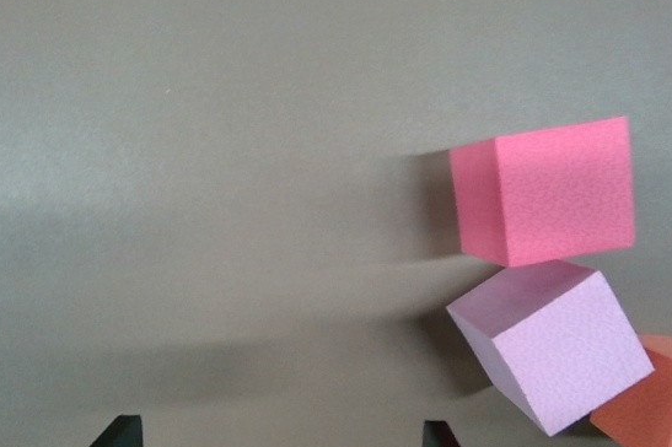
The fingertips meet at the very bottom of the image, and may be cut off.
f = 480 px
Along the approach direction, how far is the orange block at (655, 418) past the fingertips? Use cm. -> 8.2
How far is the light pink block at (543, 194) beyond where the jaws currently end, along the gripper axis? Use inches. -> 2.2
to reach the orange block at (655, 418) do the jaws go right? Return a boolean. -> True
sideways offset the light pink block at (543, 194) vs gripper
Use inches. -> right by 4.5
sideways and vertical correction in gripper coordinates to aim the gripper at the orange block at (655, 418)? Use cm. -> right by 19.0, down by 2.6
